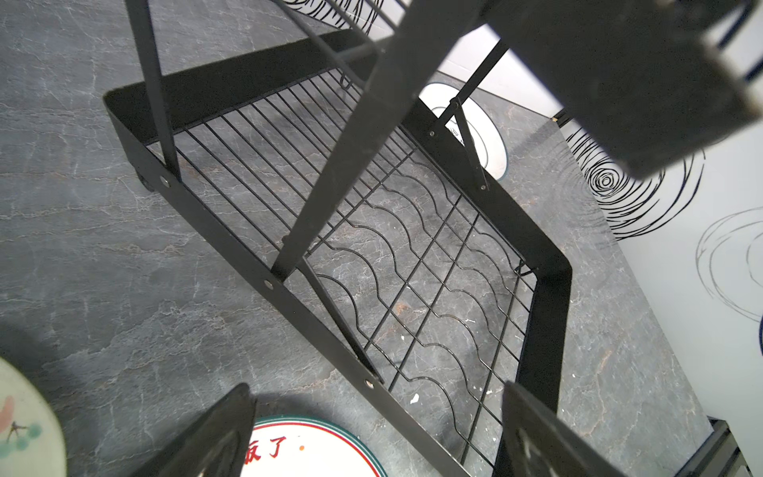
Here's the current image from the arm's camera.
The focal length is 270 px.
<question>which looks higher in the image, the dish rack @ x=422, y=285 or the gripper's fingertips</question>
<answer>In the image, the dish rack @ x=422, y=285 appears higher than the gripper's fingertips.</answer>
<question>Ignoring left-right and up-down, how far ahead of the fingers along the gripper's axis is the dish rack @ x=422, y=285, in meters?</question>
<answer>Looks like 0.190 m.</answer>
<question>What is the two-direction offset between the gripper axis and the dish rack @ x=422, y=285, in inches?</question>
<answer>It's 2.0 in to the right and 3.7 in down.</answer>
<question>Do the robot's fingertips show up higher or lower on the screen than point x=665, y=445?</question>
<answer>In the frame, the robot's fingertips appear higher than point x=665, y=445.</answer>
